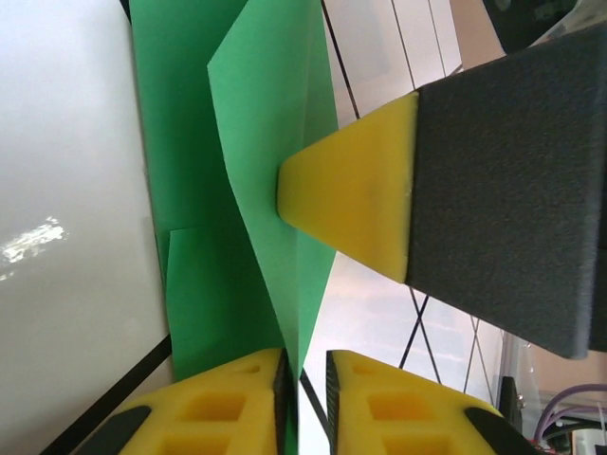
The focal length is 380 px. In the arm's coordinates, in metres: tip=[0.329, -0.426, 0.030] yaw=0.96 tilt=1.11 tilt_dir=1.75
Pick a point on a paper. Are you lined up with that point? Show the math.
Paper: pixel (266, 142)
Spot straight below the gripper: (257, 361)
Error right in the picture ~ -0.018 m (as if seen from straight overhead; perspective puts the point's pixel right of the landing spot)
Error up in the picture ~ 0.053 m
Picture right, in the arm's axes = (cos(yaw), sin(yaw)) = (cos(0.96), sin(0.96)) = (0.574, 0.819)
Picture up, in the arm's axes = (-sin(yaw), cos(yaw)) = (-0.819, 0.574)
Move = error right * picture right + error up * picture up = -0.018 * (0.574, 0.819) + 0.053 * (-0.819, 0.574) = (-0.054, 0.016) m
Goal = tip + move = (0.329, -0.426) + (-0.054, 0.016) = (0.275, -0.410) m
Distance to move = sqrt((-0.054)**2 + 0.016**2) = 0.056 m
Lined up (within 0.02 m)? 0.056 >= 0.02, so no
